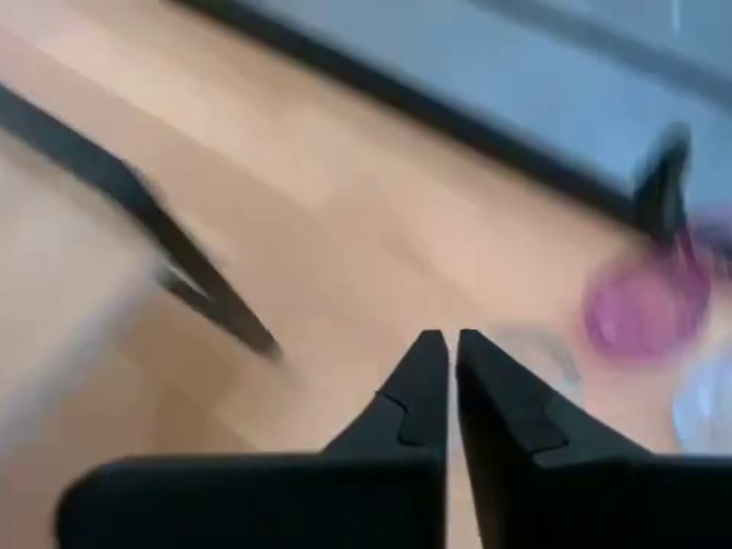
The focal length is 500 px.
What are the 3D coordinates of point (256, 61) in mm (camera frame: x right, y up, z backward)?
(-88, 173, -406)

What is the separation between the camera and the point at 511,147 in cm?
34.8

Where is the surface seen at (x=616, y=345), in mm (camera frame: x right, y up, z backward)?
(146, -41, -276)

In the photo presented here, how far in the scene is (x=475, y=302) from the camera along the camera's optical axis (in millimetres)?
306

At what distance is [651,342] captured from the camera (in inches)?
10.46

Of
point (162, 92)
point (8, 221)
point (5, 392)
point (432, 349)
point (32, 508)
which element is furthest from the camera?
point (162, 92)

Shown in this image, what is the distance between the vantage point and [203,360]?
303mm

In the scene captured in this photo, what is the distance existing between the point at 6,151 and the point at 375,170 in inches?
8.57

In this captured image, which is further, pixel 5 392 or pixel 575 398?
pixel 575 398

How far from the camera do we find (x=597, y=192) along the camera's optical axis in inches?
12.83

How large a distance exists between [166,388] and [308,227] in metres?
0.131

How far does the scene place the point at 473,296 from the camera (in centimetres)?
30.8

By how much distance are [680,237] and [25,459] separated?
16.10 inches

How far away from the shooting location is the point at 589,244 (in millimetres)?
317

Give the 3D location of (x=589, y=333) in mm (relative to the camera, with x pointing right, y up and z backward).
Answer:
(135, -36, -289)

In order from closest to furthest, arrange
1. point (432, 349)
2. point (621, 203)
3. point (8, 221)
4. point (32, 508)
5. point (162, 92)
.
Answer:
1. point (432, 349)
2. point (8, 221)
3. point (32, 508)
4. point (621, 203)
5. point (162, 92)

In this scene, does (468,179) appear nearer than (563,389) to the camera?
No

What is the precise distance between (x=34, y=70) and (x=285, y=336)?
0.317 metres

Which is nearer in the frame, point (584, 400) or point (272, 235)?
point (584, 400)

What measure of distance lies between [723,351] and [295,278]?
0.875 feet

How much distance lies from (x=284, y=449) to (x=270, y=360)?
2.04 inches

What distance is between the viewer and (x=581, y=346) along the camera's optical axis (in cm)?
28.9

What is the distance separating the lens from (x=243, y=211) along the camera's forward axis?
34.7cm
